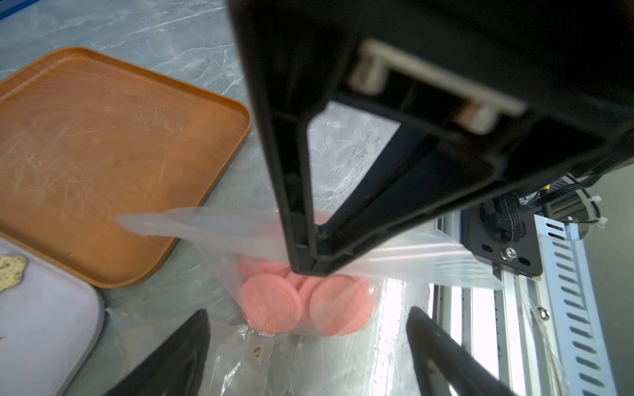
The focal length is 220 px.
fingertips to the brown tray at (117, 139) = left: 22.1 centimetres, up: 2.5 centimetres, forward: 19.3 centimetres
